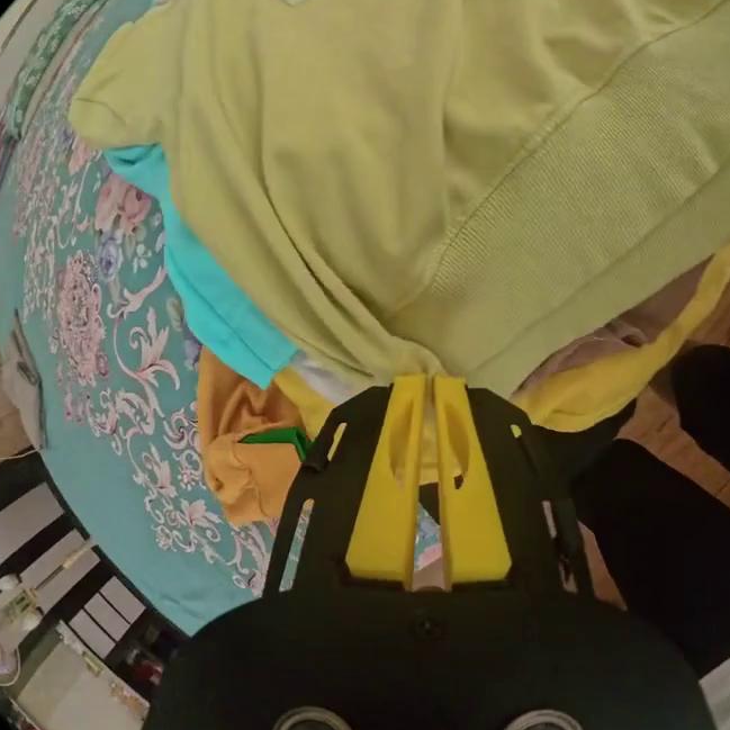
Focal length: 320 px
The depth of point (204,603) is 522 millimeters.
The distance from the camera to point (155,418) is 417 millimeters.
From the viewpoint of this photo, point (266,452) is 299 millimeters away.
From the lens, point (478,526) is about 65 millimeters away.
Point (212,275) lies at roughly 223 millimeters from the camera.
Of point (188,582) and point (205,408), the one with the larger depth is point (188,582).
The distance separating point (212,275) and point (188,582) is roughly 635 millimeters.
